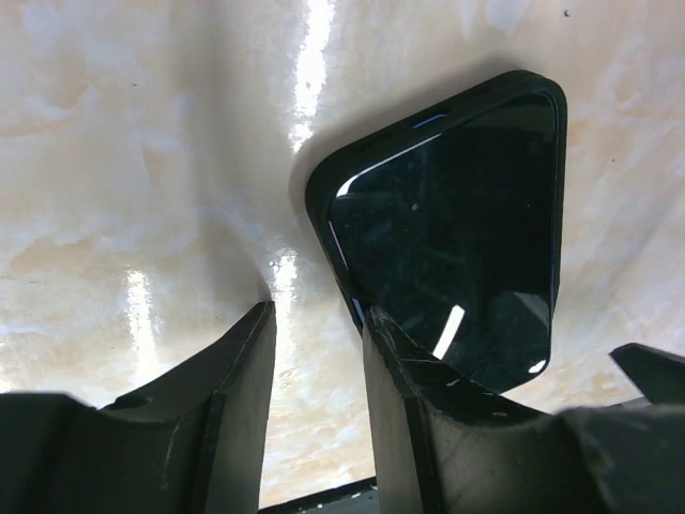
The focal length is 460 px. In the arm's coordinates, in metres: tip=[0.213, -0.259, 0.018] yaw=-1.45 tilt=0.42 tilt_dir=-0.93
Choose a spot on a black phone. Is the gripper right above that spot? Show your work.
Black phone: pixel (436, 197)
Going straight down, the gripper lands at: (307, 300)
Offset right in the picture: about 0.033 m
Offset up in the picture: about 0.041 m
Picture right, in the arm's axes = (cos(yaw), sin(yaw)) = (cos(-1.45), sin(-1.45)) = (0.121, -0.993)
Picture up, in the arm's axes = (-sin(yaw), cos(yaw)) = (0.993, 0.121)
Move = offset right * picture right + offset up * picture up = 0.033 * (0.121, -0.993) + 0.041 * (0.993, 0.121) = (0.045, -0.028) m
New position = tip + move = (0.213, -0.259) + (0.045, -0.028) = (0.258, -0.287) m
Distance to move = sqrt(0.045^2 + (-0.028)^2) = 0.053 m
Lined up (within 0.02 m)? 0.053 >= 0.02, so no
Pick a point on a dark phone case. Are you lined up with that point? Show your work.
Dark phone case: pixel (520, 82)
Going straight down, the gripper lands at: (307, 300)
Offset right in the picture: about 0.055 m
Offset up in the picture: about 0.070 m
Picture right, in the arm's axes = (cos(yaw), sin(yaw)) = (cos(-1.45), sin(-1.45)) = (0.121, -0.993)
Picture up, in the arm's axes = (-sin(yaw), cos(yaw)) = (0.993, 0.121)
Move = offset right * picture right + offset up * picture up = 0.055 * (0.121, -0.993) + 0.070 * (0.993, 0.121) = (0.076, -0.046) m
New position = tip + move = (0.213, -0.259) + (0.076, -0.046) = (0.289, -0.305) m
Distance to move = sqrt(0.076^2 + (-0.046)^2) = 0.089 m
Lined up (within 0.02 m)? 0.089 >= 0.02, so no
